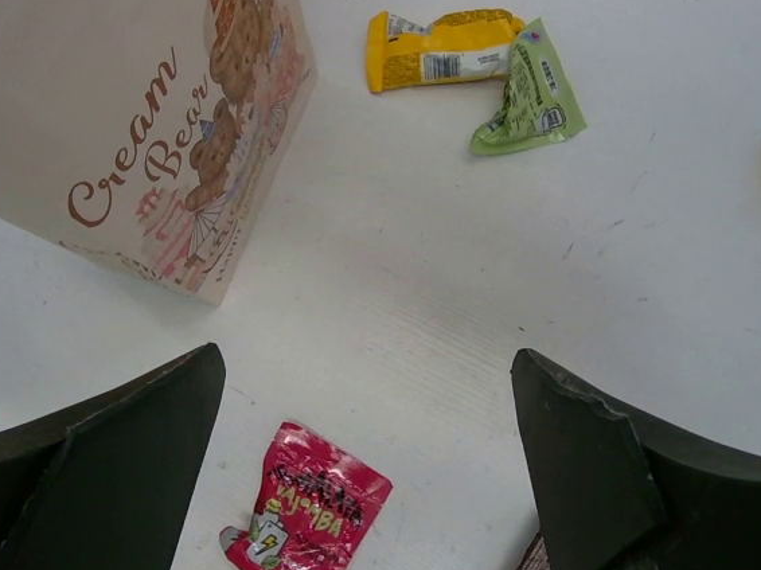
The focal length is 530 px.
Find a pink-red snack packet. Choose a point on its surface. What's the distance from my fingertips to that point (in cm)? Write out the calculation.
Where the fingertips would meet: at (366, 361), depth ≈ 14.9 cm
Pink-red snack packet: at (322, 499), depth ≈ 36.1 cm
Forward = object depth − fingertip depth = 36.1 − 14.9 = 21.2 cm
Right of the fingertips ≈ -4.0 cm
Down from the fingertips ≈ 11.9 cm
Total distance = √(forward² + right² + down²) = √(21.2² + (-4.0)² + 11.9²) = 24.6 cm
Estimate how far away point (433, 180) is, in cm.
41.0
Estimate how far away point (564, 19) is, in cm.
43.3
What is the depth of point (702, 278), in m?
0.383
